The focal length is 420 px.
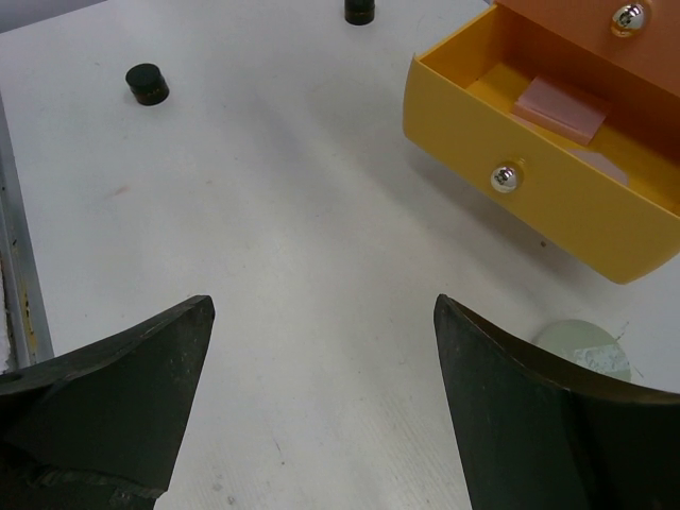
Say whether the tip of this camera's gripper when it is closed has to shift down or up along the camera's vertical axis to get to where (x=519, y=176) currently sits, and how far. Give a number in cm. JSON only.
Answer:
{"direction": "up", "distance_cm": 7.8}

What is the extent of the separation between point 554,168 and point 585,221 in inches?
1.73

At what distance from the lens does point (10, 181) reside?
0.507m

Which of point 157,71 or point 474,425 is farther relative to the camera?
point 157,71

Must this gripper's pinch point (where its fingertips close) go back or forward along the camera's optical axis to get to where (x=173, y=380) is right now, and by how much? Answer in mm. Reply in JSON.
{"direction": "back", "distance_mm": 33}

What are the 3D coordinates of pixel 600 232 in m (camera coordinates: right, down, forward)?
(0.176, -0.020, 0.279)

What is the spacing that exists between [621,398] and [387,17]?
2.260ft

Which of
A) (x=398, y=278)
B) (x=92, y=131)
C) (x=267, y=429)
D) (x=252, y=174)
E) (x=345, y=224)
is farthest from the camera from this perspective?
(x=92, y=131)

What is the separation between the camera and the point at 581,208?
0.279m

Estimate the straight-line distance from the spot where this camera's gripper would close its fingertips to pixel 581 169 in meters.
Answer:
0.209

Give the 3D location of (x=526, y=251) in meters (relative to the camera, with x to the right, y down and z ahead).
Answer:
(0.192, -0.010, 0.428)

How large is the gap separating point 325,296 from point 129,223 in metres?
0.241

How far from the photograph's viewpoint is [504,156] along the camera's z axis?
0.303 metres

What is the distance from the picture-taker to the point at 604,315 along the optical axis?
1.285 feet

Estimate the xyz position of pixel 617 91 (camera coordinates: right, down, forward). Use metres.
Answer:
(0.240, -0.146, 0.355)

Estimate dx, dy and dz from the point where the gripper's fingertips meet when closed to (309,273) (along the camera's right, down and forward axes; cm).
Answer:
(-2.5, -0.4, 27.6)

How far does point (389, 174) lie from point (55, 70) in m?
0.517

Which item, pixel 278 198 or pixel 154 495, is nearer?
pixel 154 495

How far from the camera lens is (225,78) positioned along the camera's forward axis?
576 millimetres

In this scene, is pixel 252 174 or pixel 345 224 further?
pixel 252 174

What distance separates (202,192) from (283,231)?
0.112m

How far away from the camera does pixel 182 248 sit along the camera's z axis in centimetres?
44.5

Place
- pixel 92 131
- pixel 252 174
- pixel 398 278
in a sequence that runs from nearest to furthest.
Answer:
1. pixel 398 278
2. pixel 252 174
3. pixel 92 131

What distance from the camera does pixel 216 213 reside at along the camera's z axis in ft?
1.529

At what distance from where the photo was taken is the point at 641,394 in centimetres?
6.7

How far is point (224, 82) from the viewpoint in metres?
0.571

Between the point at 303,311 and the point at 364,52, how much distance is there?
39.8 cm
